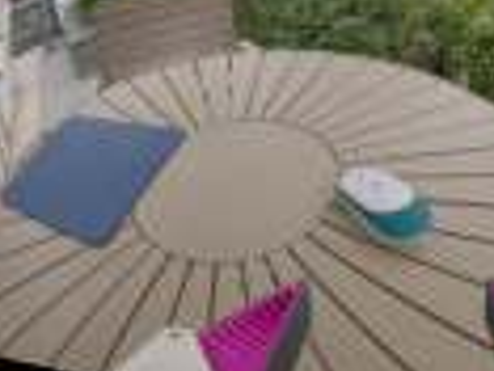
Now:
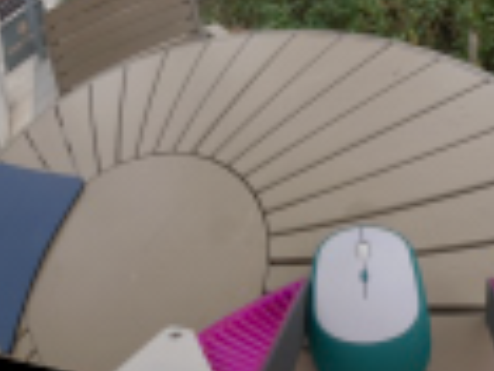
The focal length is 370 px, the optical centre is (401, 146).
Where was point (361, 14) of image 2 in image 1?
[362, 48]
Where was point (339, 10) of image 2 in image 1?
[343, 42]
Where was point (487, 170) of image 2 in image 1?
[469, 144]
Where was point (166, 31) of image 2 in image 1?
[204, 40]
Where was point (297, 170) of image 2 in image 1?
[354, 134]
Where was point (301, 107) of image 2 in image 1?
[350, 101]
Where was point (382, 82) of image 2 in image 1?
[402, 92]
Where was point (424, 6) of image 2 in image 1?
[422, 45]
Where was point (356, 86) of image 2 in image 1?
[385, 92]
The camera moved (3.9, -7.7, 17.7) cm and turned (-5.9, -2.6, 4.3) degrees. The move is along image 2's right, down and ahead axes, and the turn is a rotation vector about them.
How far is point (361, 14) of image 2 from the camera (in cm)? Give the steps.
Same point in image 1: (362, 48)
Lens distortion: too large to triangulate
Depth by eye ≈ 189.2 cm
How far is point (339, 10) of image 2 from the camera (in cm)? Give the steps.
Same point in image 1: (343, 42)
Lens distortion: too large to triangulate
Depth by eye ≈ 197.3 cm
